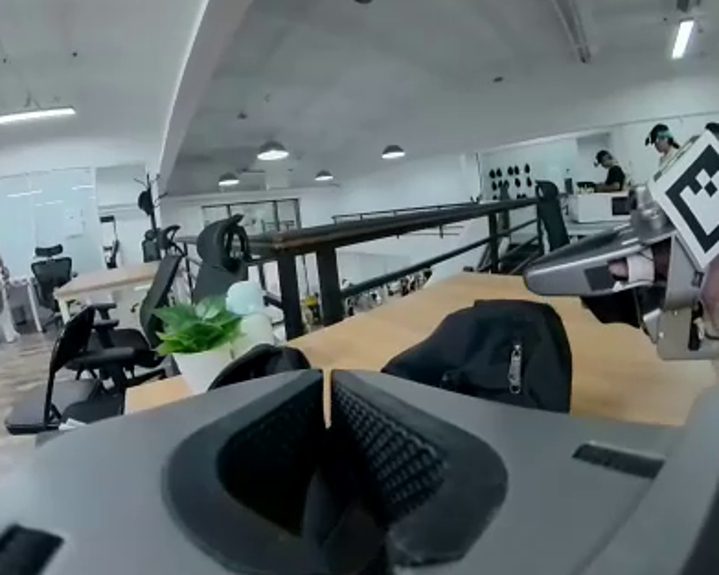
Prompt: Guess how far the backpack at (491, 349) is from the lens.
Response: 0.28m

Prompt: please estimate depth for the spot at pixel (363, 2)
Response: 1.68m

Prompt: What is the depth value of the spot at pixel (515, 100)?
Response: 5.20m

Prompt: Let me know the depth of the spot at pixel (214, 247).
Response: 0.77m

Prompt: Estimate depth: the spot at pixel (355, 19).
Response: 2.73m

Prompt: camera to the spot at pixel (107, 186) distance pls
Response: 3.71m

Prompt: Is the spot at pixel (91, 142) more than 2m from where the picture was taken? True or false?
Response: True

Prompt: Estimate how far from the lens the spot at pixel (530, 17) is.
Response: 2.68m

